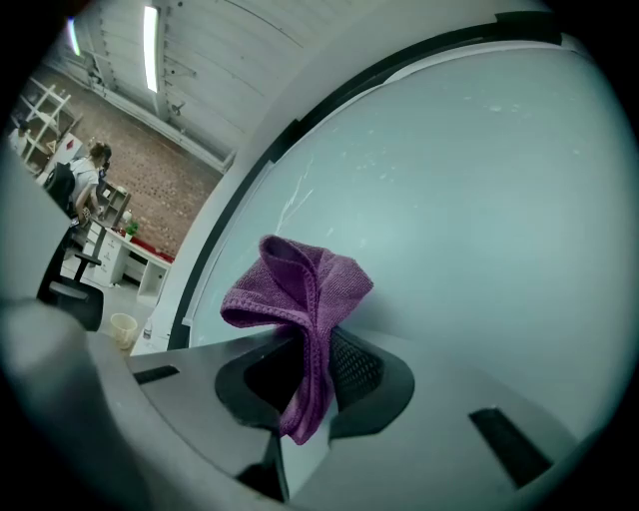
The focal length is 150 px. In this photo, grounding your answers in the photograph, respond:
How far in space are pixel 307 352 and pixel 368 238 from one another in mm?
99

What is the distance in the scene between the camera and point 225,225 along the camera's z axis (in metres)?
0.868

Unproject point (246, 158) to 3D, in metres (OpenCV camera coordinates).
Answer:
(-0.973, -1.261, 1.698)

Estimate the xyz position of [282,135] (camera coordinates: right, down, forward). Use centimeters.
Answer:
(-30.5, -96.6, 103.4)

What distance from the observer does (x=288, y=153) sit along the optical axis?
0.792 meters

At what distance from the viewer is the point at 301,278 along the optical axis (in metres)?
0.098

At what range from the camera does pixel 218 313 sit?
339 millimetres

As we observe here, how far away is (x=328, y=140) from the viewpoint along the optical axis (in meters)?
0.352

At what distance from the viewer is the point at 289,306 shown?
9.6 centimetres

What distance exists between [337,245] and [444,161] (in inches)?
5.05

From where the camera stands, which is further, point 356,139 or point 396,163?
point 356,139

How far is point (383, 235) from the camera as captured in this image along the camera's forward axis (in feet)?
0.380

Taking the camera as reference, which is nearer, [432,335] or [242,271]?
[432,335]

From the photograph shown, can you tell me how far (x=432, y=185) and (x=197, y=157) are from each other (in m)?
3.386

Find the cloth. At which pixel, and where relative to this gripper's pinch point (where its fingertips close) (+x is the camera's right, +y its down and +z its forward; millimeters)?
(299,283), offset (-6, -33, -9)

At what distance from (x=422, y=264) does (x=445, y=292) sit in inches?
0.89

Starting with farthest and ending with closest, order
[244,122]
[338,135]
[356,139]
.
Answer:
[244,122], [338,135], [356,139]

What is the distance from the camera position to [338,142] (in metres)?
0.291
